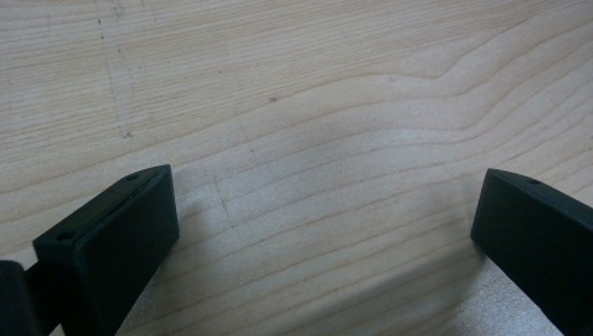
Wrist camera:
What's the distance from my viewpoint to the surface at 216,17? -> roughly 13.8 cm
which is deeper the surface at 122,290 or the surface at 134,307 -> the surface at 134,307
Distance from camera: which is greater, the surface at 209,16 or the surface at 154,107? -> the surface at 209,16
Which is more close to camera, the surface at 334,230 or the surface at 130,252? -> the surface at 130,252
